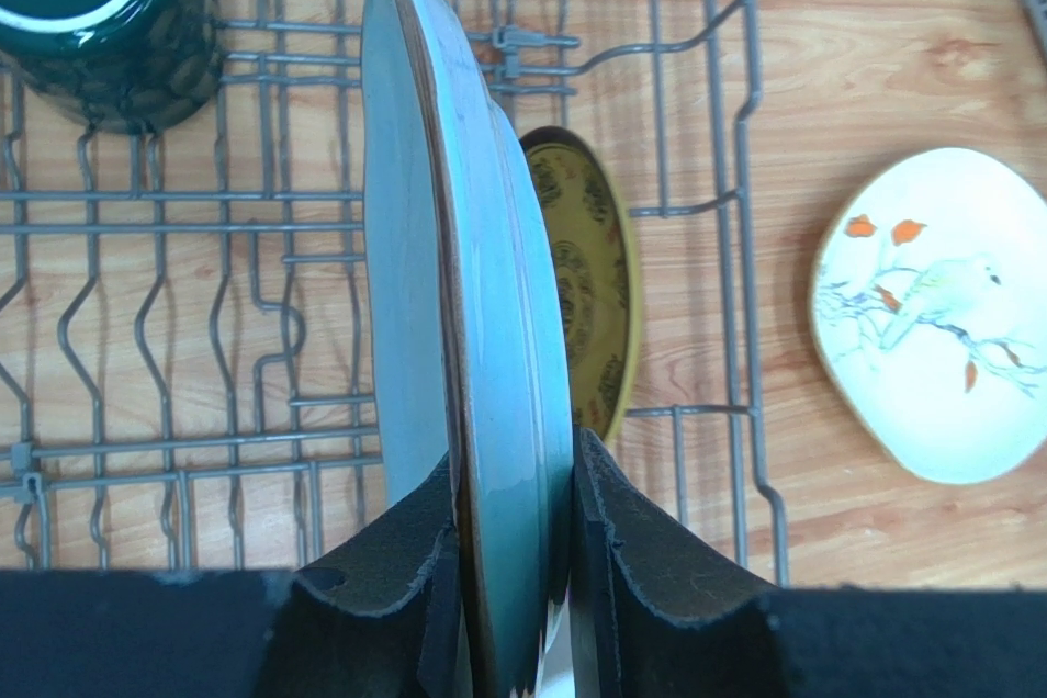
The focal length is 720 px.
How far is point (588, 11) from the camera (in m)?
0.40
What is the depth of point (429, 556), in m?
0.08
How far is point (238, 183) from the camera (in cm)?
34.9
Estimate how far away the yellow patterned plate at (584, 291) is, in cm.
27.2
